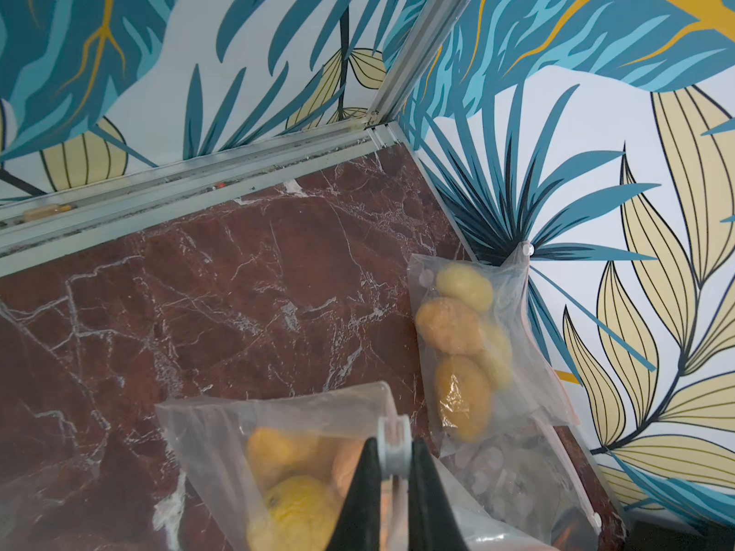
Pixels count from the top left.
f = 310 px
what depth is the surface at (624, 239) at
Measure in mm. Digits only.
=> 350
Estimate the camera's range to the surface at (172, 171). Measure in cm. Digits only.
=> 38.6
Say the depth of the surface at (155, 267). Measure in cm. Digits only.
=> 32.0
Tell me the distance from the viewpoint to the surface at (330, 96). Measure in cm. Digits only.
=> 45.3
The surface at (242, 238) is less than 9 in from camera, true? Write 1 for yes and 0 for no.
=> 0
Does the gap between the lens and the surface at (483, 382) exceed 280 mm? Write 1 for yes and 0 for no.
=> 1
